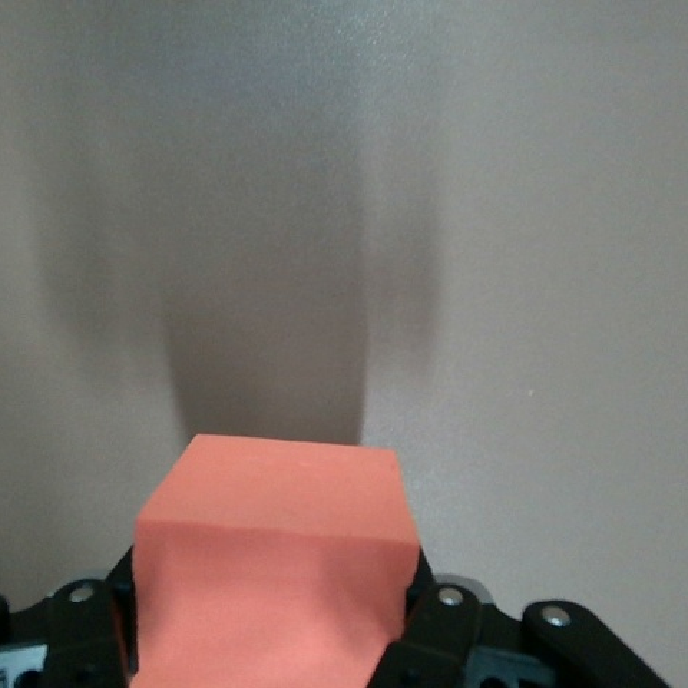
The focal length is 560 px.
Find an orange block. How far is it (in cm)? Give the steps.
Position in the image: (275, 548)
Edges: (133, 561), (416, 564)
Span in the image = sqrt((416 - 133)**2 + (564 - 561)**2) = 283 px
Real span ~ 6.2 cm
Depth = focal length * real span / span in the image = 560 * 6.2 / 283 = 12.3 cm
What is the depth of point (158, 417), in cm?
21.6
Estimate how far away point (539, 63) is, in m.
0.191
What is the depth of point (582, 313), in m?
0.207
